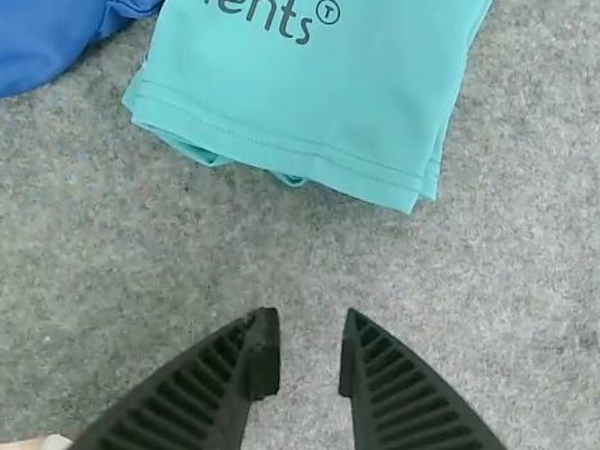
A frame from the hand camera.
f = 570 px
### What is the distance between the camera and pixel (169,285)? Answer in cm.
26 centimeters

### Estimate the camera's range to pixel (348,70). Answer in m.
0.26 meters

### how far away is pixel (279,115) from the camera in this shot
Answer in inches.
10 inches

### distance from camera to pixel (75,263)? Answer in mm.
249 millimeters

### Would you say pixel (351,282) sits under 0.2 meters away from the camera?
no

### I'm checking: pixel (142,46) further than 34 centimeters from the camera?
no

